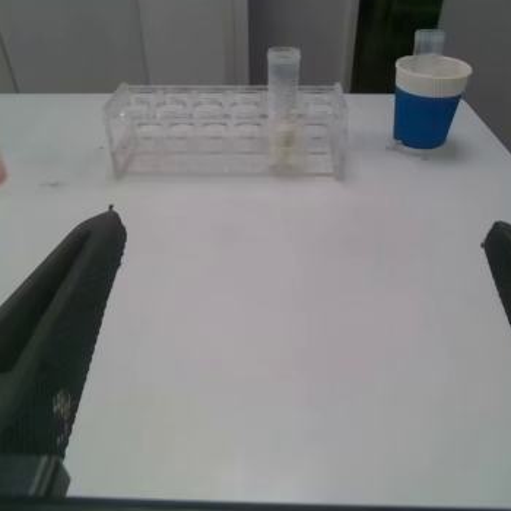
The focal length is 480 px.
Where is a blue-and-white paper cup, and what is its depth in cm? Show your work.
Location: (429, 92)
Edges: (429, 147), (434, 55)
Size in pixels = sqrt((434 - 429)^2 + (147 - 55)^2) = 92 px
Physical size ≈ 9.7 cm
Depth = focal length * physical size / size in pixels = 480 * 9.7 / 92 = 50.6 cm
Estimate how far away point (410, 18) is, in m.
2.370
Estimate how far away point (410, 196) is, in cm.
45.9
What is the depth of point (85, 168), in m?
0.509
